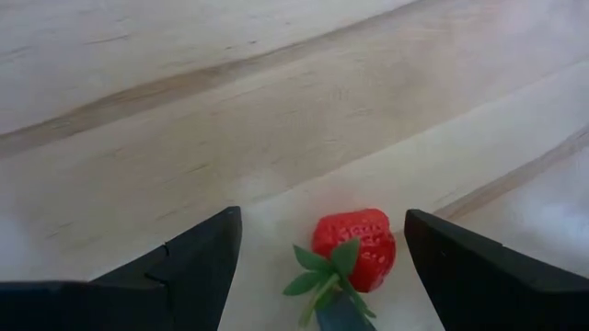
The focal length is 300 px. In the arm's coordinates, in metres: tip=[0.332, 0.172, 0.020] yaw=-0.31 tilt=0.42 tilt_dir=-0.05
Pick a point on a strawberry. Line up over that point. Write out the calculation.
Strawberry: pixel (354, 247)
Where the gripper would land: (324, 220)
Offset right in the picture: about 0.004 m
Offset up in the picture: about -0.006 m
Picture right, in the arm's axes = (cos(yaw), sin(yaw)) = (cos(-0.31), sin(-0.31)) = (0.952, -0.305)
Picture up, in the arm's axes = (-sin(yaw), cos(yaw)) = (0.305, 0.952)
Move = offset right * picture right + offset up * picture up = 0.004 * (0.952, -0.305) + (-0.006) * (0.305, 0.952) = (0.002, -0.007) m
Goal = tip + move = (0.332, 0.172) + (0.002, -0.007) = (0.334, 0.165) m
Length of the move = sqrt(0.002^2 + (-0.007)^2) = 0.007 m
Lined up before moving (within 0.02 m)? 0.007 < 0.02, so yes
